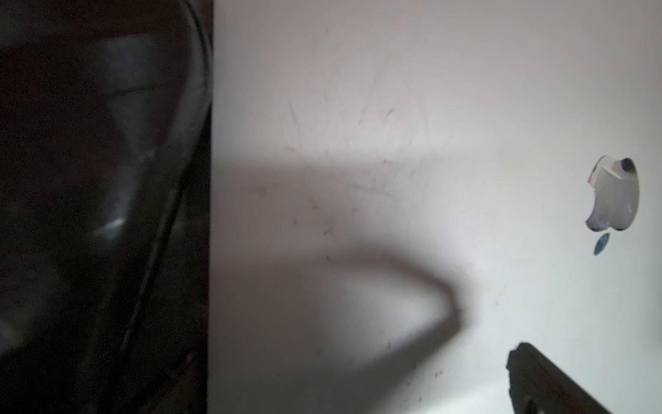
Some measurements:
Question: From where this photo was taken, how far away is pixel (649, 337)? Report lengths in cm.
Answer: 13.3 cm.

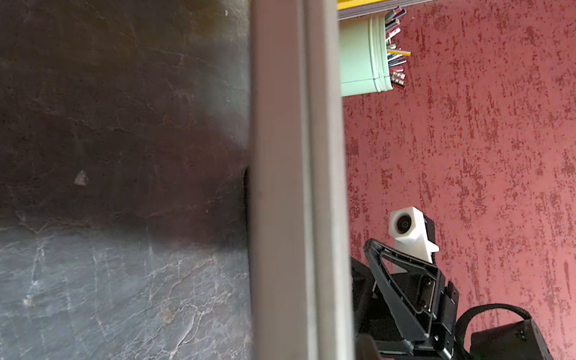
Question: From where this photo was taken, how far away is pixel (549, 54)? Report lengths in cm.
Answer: 70.1 cm.

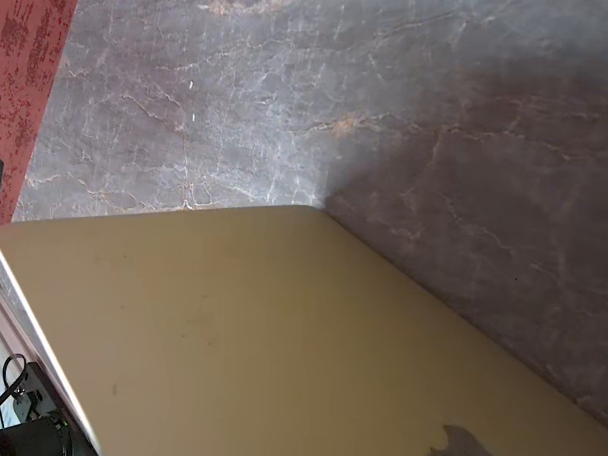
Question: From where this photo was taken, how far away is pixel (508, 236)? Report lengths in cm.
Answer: 25.9 cm.

